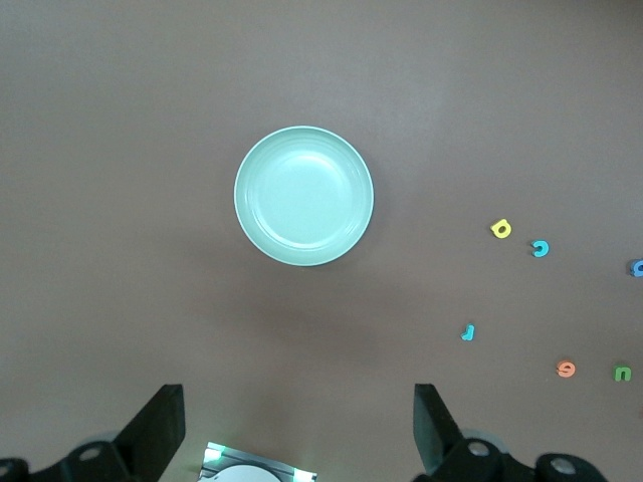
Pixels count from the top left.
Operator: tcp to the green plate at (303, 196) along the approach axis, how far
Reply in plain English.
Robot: Moving straight along its axis, the tool tip reaches the level of the green plate at (303, 196) after 416mm.
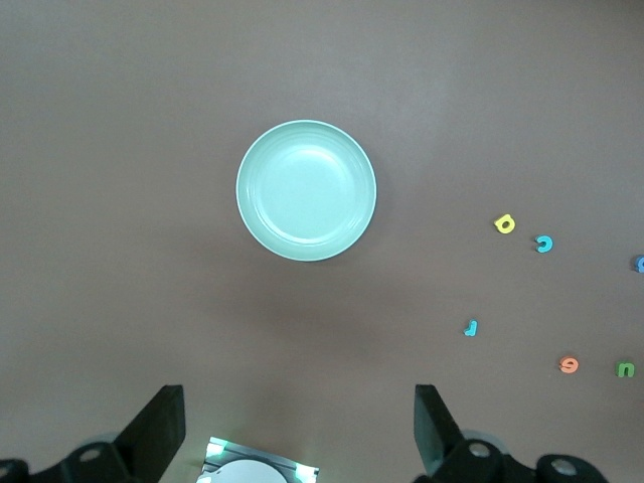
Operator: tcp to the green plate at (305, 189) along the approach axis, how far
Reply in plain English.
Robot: Moving straight along its axis, the tool tip reaches the level of the green plate at (305, 189) after 413mm.
